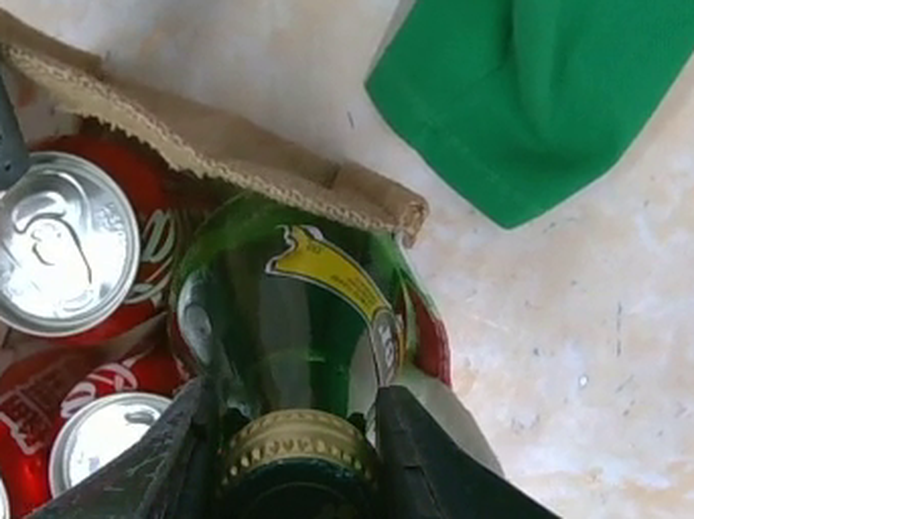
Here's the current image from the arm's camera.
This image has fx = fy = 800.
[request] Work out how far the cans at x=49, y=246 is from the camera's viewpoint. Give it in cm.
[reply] 23.0 cm.
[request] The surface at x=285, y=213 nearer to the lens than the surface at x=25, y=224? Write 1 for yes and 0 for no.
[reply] 1
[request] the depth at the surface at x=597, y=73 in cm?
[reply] 31.1 cm.
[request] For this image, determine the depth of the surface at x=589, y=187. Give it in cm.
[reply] 35.6 cm.
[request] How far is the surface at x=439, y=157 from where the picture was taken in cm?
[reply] 34.6 cm.
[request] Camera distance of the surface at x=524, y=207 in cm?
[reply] 34.2 cm.
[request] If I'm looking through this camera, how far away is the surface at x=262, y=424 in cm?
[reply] 12.0 cm.
